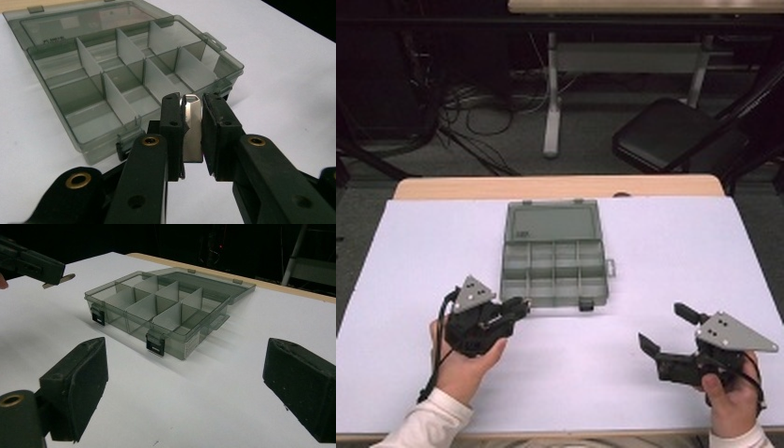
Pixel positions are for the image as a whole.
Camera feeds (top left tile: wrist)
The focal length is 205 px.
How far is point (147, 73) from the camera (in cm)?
22.8
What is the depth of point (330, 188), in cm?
5.9
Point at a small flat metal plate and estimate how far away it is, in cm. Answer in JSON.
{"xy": [192, 126], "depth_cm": 9.5}
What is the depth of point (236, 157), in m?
0.078
